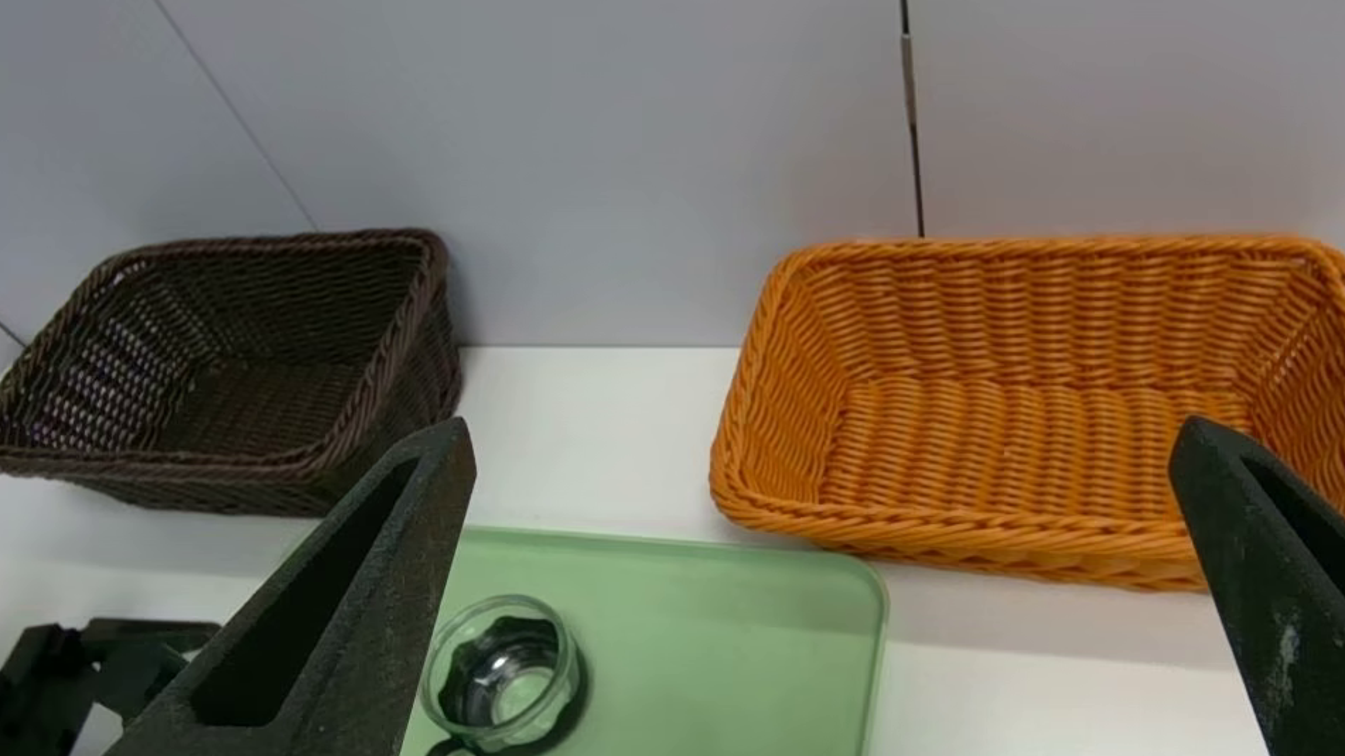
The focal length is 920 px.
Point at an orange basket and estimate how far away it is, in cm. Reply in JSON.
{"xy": [975, 379], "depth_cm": 55.3}
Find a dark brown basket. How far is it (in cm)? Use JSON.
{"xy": [239, 362], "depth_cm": 71.3}
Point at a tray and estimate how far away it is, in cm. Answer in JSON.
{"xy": [729, 633], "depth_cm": 48.8}
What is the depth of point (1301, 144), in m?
0.431
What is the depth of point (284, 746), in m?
0.070
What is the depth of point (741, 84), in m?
0.466
